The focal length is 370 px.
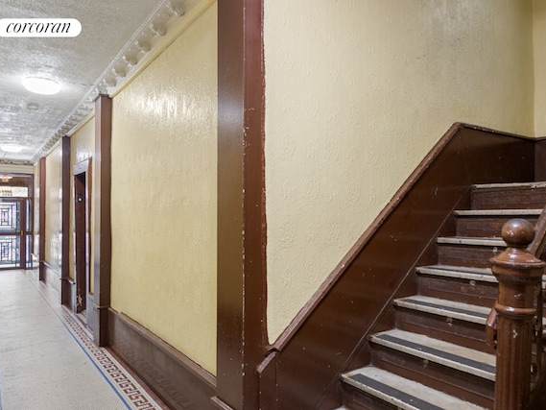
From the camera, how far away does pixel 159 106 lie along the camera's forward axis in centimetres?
302

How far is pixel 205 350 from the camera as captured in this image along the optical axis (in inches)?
91.2

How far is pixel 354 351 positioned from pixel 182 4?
8.53 ft

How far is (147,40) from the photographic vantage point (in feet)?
10.4

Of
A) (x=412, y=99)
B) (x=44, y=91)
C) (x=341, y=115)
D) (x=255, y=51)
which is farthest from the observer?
(x=44, y=91)

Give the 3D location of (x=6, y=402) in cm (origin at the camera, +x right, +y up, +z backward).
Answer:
(-204, -152, -290)

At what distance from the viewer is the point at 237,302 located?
1.85 metres

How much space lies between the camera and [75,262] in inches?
216

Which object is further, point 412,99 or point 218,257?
point 412,99

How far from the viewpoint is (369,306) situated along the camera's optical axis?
7.49 ft

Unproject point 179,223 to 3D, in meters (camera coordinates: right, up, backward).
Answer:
(-0.67, -0.13, -2.68)

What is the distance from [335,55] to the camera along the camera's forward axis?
2164 mm

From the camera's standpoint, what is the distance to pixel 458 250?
256cm

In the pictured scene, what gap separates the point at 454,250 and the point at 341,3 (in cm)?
180

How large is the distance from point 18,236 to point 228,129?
11324 millimetres

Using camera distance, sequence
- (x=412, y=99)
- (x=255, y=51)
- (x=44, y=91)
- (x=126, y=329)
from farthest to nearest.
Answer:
1. (x=44, y=91)
2. (x=126, y=329)
3. (x=412, y=99)
4. (x=255, y=51)

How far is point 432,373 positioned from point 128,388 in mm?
2443

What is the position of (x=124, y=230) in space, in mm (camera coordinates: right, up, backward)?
(-1504, -262, -3797)

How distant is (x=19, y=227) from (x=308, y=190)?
37.8ft

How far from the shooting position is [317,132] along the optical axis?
2.08m

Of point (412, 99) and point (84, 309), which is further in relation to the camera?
point (84, 309)

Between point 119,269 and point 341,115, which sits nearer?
point 341,115

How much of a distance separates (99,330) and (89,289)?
88 centimetres
